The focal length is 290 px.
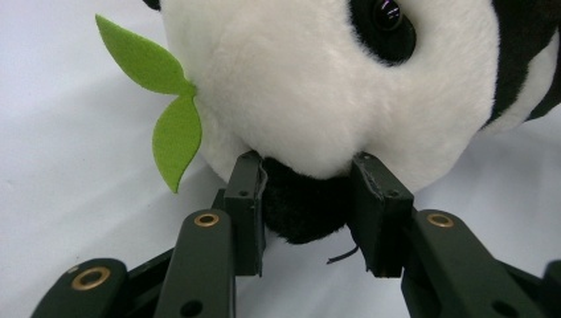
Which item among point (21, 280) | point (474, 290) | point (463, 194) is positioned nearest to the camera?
point (474, 290)

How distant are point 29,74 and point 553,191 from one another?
348 millimetres

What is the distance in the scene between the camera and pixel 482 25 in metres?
0.102

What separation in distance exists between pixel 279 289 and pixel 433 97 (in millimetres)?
96

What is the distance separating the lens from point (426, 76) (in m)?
0.105

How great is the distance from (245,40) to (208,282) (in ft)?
0.257

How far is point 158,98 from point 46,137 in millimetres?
53

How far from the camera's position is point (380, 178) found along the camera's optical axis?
0.081 meters

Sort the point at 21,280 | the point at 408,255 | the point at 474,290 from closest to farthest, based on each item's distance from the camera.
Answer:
the point at 474,290, the point at 408,255, the point at 21,280

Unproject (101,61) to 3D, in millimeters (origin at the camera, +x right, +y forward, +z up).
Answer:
(-102, 161, 55)

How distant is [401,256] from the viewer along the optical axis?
76mm

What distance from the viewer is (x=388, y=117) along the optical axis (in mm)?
108

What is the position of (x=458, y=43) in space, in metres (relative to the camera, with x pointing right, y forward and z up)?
(0.064, 0.102, 0.042)

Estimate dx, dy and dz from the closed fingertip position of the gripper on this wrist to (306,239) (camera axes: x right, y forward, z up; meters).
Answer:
(0.001, 0.001, -0.024)

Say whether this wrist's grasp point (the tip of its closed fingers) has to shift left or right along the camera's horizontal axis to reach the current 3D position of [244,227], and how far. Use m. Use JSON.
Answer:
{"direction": "left", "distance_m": 0.019}

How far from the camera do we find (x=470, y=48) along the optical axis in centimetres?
10.3

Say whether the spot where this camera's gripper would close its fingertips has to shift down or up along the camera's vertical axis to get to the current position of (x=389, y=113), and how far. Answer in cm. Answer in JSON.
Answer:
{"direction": "up", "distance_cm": 2.5}

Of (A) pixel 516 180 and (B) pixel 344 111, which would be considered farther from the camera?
(A) pixel 516 180

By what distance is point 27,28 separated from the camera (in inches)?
6.25

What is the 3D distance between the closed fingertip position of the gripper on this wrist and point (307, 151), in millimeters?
12

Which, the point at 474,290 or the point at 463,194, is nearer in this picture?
the point at 474,290

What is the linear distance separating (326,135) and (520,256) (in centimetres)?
15.6

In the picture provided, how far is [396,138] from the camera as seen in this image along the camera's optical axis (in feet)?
0.367

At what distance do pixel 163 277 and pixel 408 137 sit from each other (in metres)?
0.096

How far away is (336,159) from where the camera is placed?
0.336ft

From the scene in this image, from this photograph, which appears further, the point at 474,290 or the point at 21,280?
the point at 21,280

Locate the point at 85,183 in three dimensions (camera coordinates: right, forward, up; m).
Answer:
(-0.082, 0.120, -0.010)
